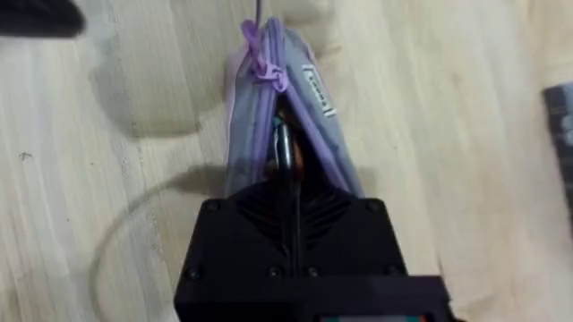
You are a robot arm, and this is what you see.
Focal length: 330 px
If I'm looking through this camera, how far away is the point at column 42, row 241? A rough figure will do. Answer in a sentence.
The point at column 42, row 241 has a depth from the camera of 10 in.
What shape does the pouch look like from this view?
Roughly a triangle, narrow at the top
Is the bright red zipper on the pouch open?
The zipper is open, but it is purple rather than bright red.
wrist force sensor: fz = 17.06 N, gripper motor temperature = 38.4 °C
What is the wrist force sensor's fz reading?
17.06 N
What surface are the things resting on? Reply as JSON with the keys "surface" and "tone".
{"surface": "wood-look surface", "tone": "light"}
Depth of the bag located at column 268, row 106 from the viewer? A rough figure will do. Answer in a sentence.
The estimated depth of the bag located at column 268, row 106 from the camera is 8 in.
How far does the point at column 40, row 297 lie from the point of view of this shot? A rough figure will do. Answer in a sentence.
The point at column 40, row 297 is at a depth of 10 in.
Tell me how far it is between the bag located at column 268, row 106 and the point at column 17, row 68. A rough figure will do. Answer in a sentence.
Between the bag located at column 268, row 106 and the point at column 17, row 68, the distance is 8 in.
